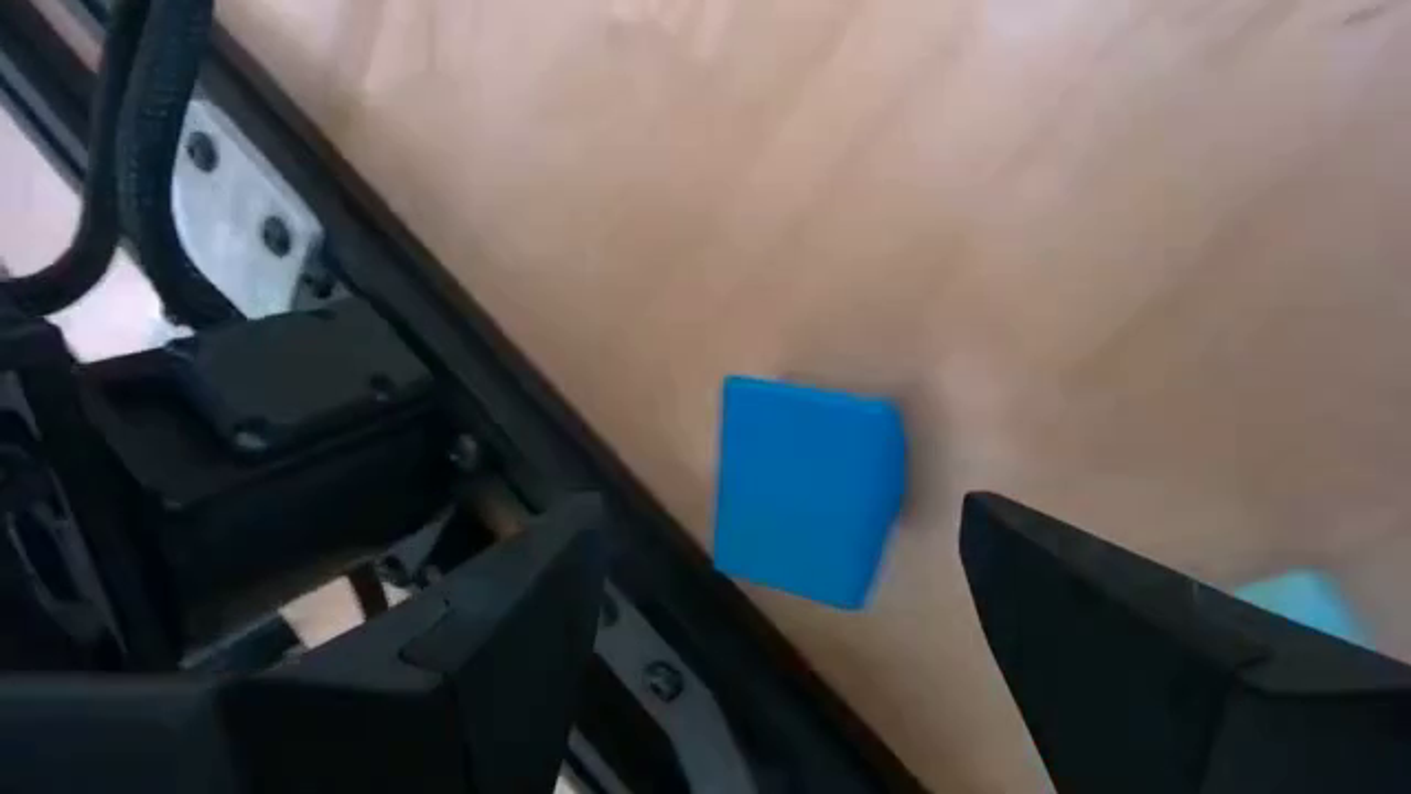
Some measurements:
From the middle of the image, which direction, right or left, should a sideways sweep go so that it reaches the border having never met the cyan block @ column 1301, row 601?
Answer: left
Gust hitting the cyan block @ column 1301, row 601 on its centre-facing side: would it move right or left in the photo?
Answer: right
